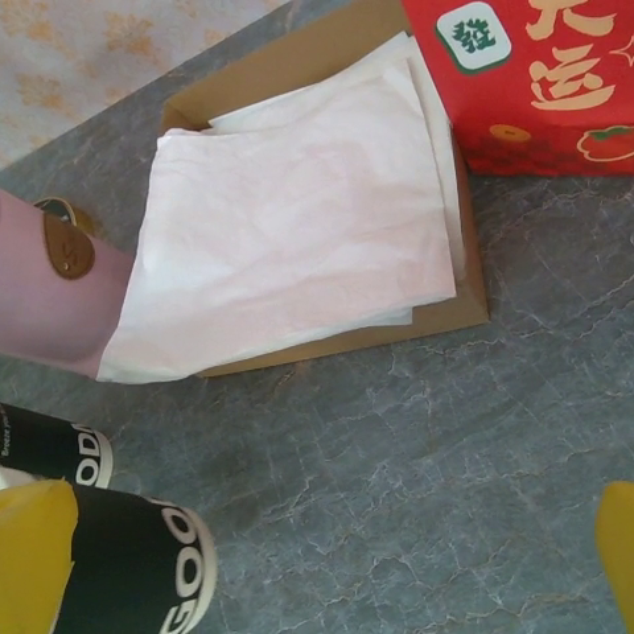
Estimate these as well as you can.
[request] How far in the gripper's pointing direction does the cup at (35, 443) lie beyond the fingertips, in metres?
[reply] 0.19m ahead.
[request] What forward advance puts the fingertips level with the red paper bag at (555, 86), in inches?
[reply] That'd be 7in.
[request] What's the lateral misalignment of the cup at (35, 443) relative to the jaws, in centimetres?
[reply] Should be 19cm to the left.
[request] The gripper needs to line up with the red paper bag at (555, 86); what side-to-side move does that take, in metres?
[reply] Looks like 0.10m to the right.
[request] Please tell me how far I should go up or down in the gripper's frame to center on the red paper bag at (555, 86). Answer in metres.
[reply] It's 0.06m up in the gripper's frame.
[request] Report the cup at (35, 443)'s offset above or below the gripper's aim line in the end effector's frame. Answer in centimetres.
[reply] You'd move 15cm down.
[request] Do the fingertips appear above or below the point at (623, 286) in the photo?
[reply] In the photo, the fingertips are below the point at (623, 286).
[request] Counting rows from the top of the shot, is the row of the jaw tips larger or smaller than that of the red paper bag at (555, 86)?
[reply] The row number is larger for the jaw tips.
